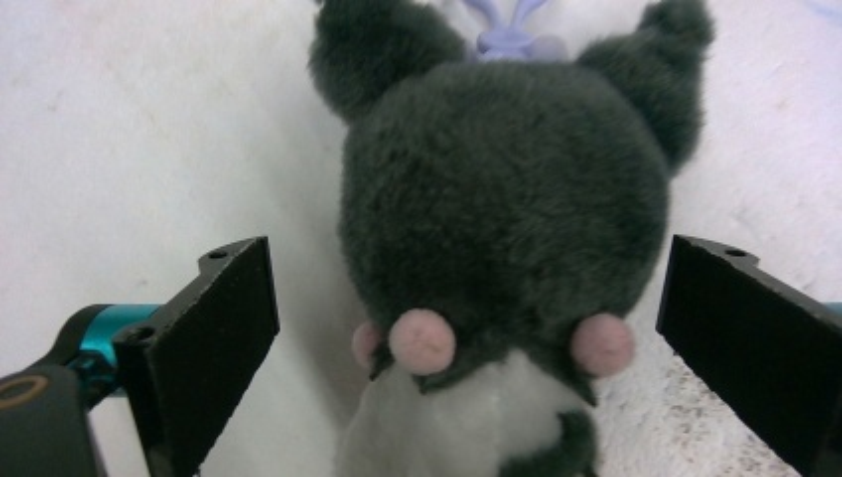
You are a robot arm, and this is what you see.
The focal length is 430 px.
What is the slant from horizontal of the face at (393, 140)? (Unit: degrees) 23
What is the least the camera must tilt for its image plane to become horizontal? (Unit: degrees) 6
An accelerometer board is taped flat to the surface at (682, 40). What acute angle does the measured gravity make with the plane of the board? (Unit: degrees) 69
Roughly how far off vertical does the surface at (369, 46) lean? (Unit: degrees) 81
